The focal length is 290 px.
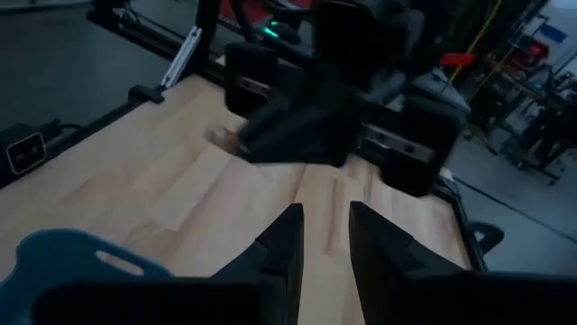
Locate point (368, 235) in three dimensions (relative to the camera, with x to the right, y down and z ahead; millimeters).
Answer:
(20, 19, 78)

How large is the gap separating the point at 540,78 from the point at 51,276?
5.317 m

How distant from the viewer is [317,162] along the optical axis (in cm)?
21.0

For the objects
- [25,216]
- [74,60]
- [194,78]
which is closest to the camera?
[25,216]

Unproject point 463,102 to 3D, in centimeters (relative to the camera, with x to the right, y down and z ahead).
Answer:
(59.2, -21.1, 100.2)

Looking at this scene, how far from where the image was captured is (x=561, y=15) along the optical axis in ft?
12.578

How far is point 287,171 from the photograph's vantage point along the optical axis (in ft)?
1.891

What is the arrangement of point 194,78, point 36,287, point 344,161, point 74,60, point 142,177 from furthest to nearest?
point 74,60 → point 194,78 → point 142,177 → point 36,287 → point 344,161

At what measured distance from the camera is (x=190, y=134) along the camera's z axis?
541mm

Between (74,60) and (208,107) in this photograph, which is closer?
(208,107)

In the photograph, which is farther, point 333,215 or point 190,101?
point 190,101

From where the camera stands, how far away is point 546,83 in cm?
388.4

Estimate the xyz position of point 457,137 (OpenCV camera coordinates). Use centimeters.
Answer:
(9.6, -1.5, 16.9)

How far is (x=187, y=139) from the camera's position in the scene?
0.530m

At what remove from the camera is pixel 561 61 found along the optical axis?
386.7 cm

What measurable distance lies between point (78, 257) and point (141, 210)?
4.55 inches

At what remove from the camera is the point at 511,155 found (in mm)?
4082

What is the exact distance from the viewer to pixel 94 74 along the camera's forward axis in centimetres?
171.7

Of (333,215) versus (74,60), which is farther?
(74,60)

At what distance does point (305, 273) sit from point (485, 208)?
2872mm

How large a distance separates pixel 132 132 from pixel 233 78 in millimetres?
327

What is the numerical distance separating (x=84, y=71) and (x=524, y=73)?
510.8 cm

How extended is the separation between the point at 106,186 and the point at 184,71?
0.365m
